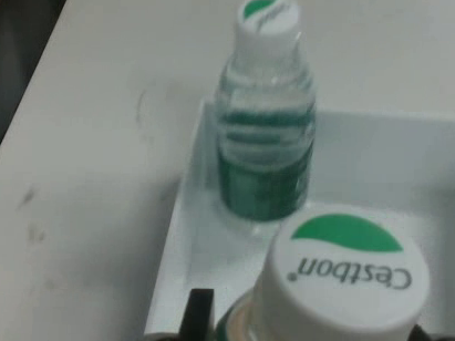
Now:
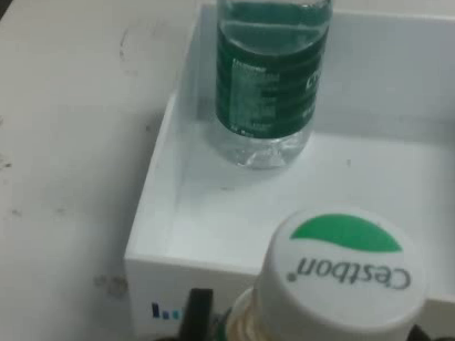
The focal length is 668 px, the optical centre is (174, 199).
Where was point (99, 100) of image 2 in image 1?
[119, 168]
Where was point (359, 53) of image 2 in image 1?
[348, 136]
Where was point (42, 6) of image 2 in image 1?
[65, 66]
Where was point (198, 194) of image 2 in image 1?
[207, 265]
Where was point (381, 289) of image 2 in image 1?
moved
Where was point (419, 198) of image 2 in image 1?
hidden
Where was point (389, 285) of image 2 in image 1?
moved
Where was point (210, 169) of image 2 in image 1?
[218, 240]
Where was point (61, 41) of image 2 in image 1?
[84, 105]
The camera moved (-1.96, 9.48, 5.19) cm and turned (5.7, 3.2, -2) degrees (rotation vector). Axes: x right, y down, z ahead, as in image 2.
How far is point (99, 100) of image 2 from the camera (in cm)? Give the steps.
Match in image 1: (119, 168)
Lens distortion: small
Corrected for the turn = (119, 168) rotated by (-5.7, -3.2, 2) degrees = (81, 232)
Shift in y = 232 - 100 = 132 px
Pixels from centre = 232 - 199 = 33 px
Depth = (focal length × move down - pixels from centre × move ahead) / shift = (668 × 9.48 - 33 × 5.19) / 132 = (6332.64 - 171.27) / 132 = 6161.37 / 132 = 46.7 cm
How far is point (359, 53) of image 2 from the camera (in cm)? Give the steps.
Match in image 1: (348, 136)
Lens distortion: small
Corrected for the turn = (348, 136) rotated by (-5.7, -3.2, 2) degrees = (309, 208)
Shift in y = 208 - 53 = 155 px
Pixels from centre = 208 - 199 = 9 px
Depth = (focal length × move down - pixels from centre × move ahead) / shift = (668 × 9.48 - 9 × 5.19) / 155 = (6332.64 - 46.71) / 155 = 6285.93 / 155 = 40.6 cm
